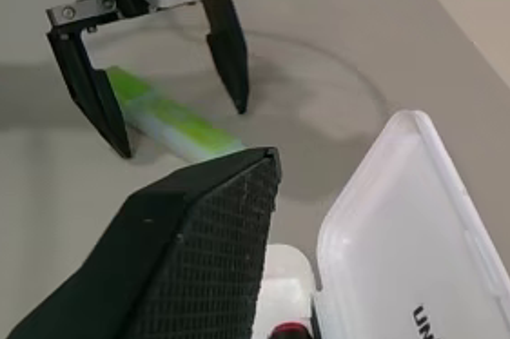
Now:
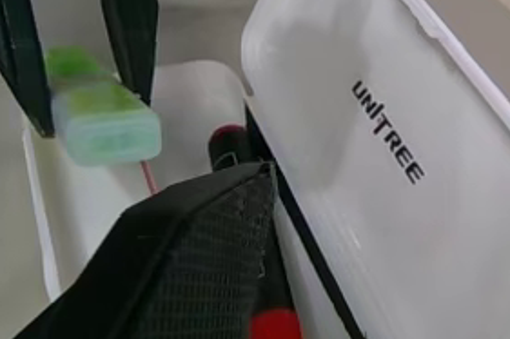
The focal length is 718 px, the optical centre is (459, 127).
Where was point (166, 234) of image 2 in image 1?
on the gripper
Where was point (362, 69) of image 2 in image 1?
[425, 295]
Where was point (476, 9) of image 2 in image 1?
out of view
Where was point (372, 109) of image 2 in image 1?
out of view
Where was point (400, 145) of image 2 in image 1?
out of view
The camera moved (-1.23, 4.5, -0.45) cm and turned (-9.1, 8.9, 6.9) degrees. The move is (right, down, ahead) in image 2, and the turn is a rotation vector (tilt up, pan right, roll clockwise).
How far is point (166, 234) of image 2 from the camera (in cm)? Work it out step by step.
Match in image 1: it moves with the camera, so can't triangulate
Estimated depth: about 7.1 cm
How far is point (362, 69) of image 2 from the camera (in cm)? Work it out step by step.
Match in image 1: (425, 295)
Lens distortion: small
Corrected for the turn = (425, 295) rotated by (9.1, -8.9, -6.9) degrees = (327, 190)
Shift in y = 190 - 69 = 121 px
Pixels from centre = 190 - 127 = 63 px
Depth = (focal length * move down - pixels from centre * move ahead) / shift = (718 * 4.5 - 63 * (-0.45)) / 121 = (3231 - (-28.35)) / 121 = 3259.35 / 121 = 26.9 cm
